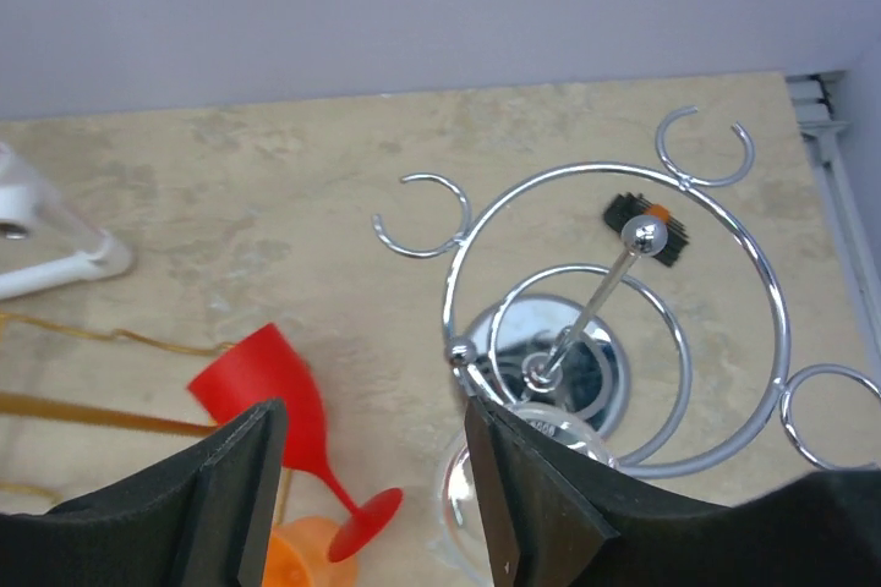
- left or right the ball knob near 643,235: right
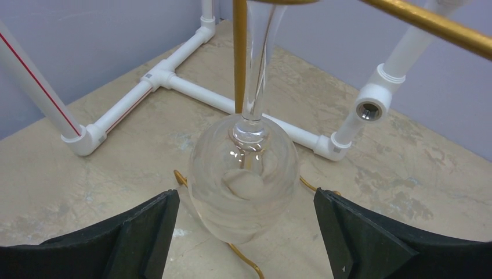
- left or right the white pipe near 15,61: left
